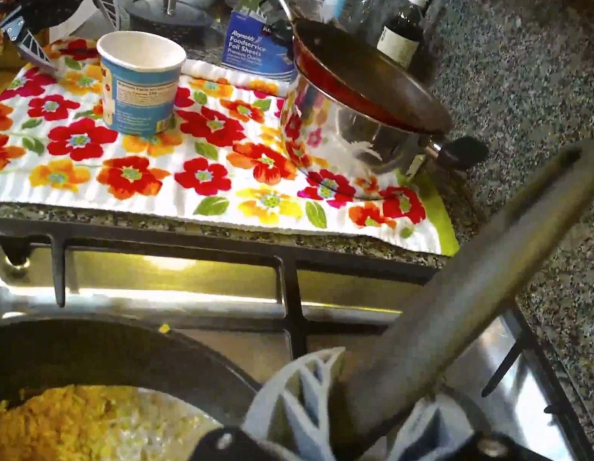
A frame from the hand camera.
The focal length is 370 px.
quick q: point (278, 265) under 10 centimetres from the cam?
No.
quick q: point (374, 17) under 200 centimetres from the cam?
Yes.
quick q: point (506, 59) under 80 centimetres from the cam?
Yes.
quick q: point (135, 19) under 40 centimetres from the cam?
No.
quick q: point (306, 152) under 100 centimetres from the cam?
Yes.
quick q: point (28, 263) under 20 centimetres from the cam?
No.
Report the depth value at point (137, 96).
Around 37.7 centimetres.
